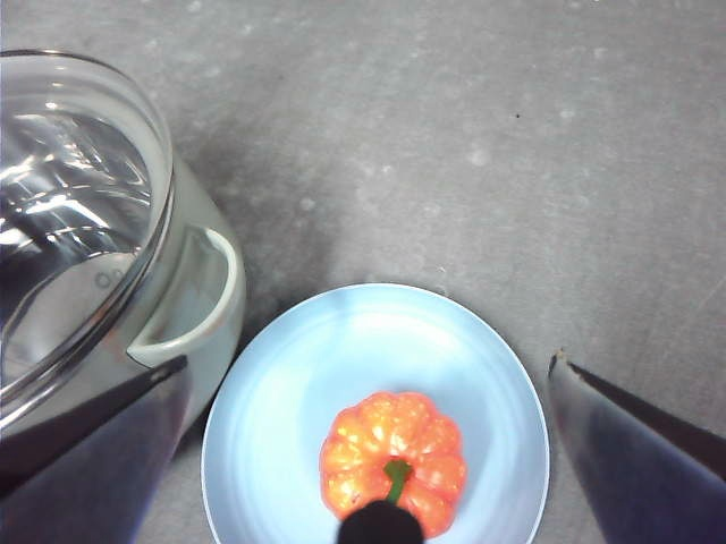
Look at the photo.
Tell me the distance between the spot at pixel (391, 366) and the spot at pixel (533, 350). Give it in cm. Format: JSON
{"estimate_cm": 9.4}
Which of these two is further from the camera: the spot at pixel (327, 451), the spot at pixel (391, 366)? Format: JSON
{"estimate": "spot at pixel (391, 366)"}
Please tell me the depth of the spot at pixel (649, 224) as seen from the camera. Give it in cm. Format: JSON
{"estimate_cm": 37.3}
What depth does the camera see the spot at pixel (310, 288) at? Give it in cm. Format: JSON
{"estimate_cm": 37.5}
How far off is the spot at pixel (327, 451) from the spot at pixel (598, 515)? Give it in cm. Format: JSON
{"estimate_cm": 17.8}
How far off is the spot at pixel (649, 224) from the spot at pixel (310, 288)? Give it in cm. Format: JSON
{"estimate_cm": 25.1}
